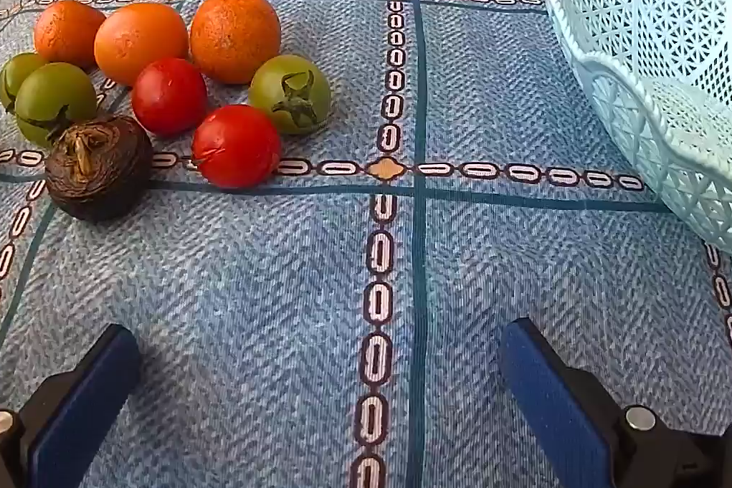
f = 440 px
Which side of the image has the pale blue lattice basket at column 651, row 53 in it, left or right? Right.
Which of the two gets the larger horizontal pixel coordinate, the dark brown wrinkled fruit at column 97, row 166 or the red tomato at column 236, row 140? The red tomato.
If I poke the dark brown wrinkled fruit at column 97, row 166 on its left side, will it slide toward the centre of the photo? Yes.
